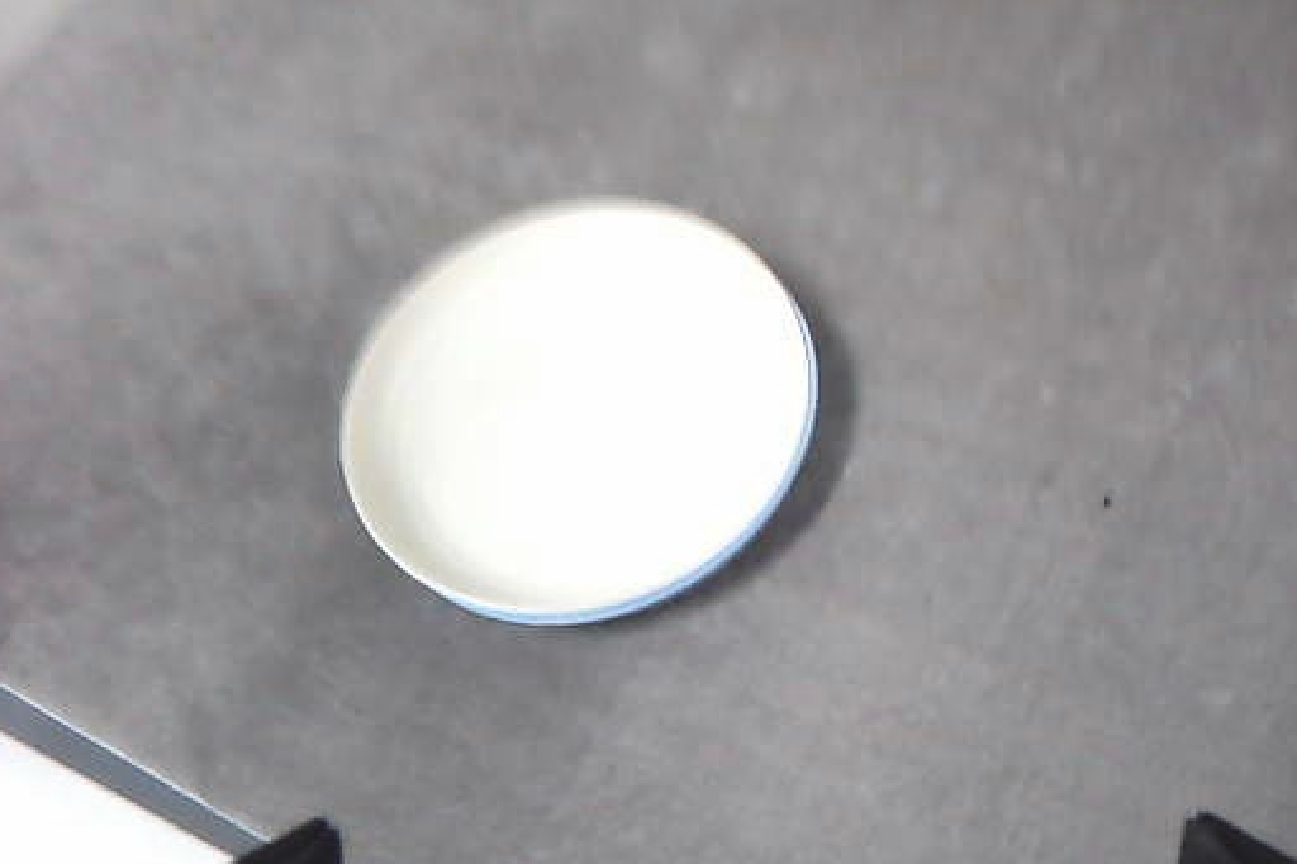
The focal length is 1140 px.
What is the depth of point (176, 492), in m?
0.554
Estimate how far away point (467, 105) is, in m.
0.637
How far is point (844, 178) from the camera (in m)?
0.551
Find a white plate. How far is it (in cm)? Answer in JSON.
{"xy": [578, 416], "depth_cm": 51.0}
